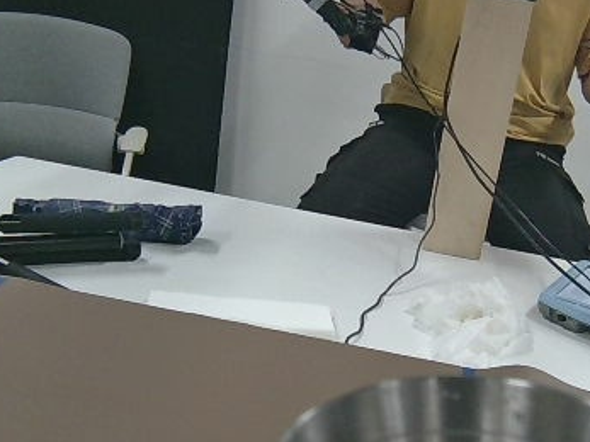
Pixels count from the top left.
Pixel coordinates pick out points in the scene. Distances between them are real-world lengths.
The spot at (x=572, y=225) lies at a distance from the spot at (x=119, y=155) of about 1.42 meters.
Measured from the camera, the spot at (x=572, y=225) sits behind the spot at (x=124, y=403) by 0.87 meters.
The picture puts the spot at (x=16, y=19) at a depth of 2.31 meters.
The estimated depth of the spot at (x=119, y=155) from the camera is 2.38 meters.
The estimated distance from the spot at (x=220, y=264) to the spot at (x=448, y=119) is 0.40 meters.
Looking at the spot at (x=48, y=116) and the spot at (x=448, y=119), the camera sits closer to the spot at (x=448, y=119).
